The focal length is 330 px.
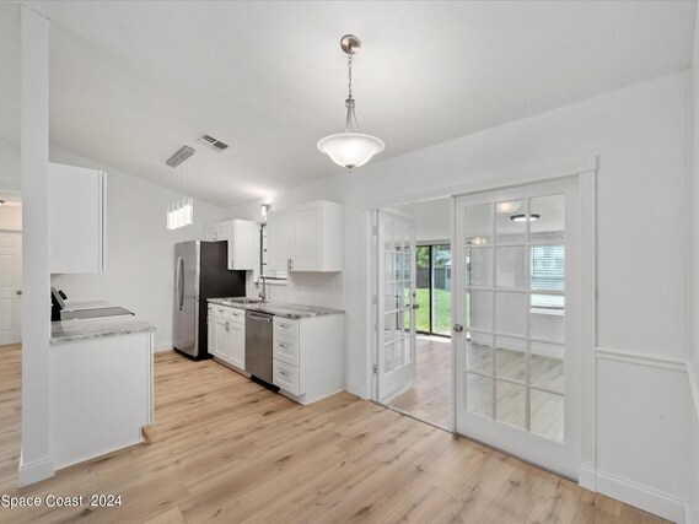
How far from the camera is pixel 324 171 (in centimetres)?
382

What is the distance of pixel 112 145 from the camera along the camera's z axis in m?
4.23

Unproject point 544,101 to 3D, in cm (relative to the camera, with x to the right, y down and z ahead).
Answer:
(131, -108, 221)

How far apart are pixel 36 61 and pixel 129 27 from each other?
0.68 meters

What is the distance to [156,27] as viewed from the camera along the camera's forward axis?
212cm

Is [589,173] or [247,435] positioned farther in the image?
[247,435]

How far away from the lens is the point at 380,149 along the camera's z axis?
174 cm

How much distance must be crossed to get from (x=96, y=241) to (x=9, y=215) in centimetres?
533

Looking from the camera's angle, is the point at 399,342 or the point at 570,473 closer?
the point at 570,473

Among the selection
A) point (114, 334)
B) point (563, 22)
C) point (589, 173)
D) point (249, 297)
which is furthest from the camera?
point (249, 297)

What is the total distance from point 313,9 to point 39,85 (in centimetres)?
197

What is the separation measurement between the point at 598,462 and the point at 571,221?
5.09ft

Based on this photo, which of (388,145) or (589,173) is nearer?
(589,173)

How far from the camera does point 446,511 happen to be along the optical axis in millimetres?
1938

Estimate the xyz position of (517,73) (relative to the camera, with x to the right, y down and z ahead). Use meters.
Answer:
(1.03, -1.16, 2.01)

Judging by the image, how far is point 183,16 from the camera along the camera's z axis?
1992 millimetres

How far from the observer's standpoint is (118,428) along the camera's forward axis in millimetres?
2525

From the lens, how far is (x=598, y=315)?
83.0 inches

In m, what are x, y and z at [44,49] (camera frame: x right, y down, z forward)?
(-2.09, -1.46, 2.20)

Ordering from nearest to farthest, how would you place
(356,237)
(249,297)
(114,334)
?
(114,334) < (356,237) < (249,297)

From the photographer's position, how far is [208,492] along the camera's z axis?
81.7 inches

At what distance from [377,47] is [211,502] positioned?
2.94m

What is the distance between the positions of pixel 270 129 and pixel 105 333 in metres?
2.22
